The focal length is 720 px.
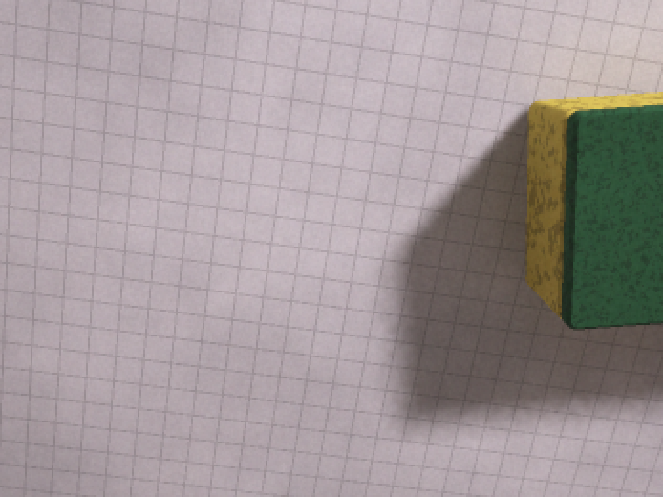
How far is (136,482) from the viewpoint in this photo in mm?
246

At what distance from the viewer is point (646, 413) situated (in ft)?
0.82

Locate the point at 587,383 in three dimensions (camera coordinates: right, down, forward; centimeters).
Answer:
(8.6, 4.5, 24.4)

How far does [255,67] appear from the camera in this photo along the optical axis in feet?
0.69

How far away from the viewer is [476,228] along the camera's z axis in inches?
8.96

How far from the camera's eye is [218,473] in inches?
9.71

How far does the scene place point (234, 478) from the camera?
0.812ft

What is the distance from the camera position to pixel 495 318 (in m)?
0.24

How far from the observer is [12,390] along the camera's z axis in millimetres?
234

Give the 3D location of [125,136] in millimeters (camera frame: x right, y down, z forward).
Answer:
(-61, -33, 214)

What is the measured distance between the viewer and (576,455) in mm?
252
